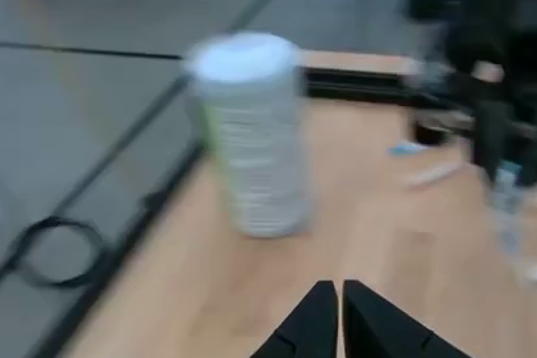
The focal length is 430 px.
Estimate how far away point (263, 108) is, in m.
0.395
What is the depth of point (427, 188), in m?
0.560
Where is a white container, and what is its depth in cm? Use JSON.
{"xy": [244, 70], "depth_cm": 37.6}
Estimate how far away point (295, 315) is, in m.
0.084
